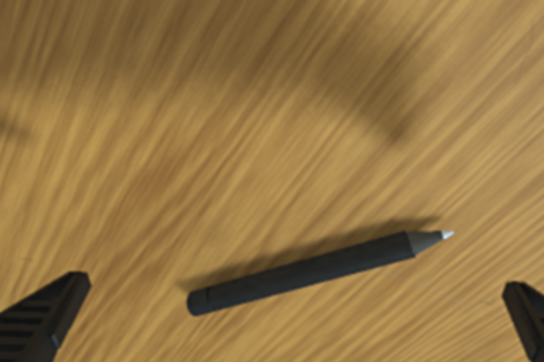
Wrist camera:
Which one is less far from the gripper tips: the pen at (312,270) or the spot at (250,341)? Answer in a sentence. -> It's the pen at (312,270) that's closer.
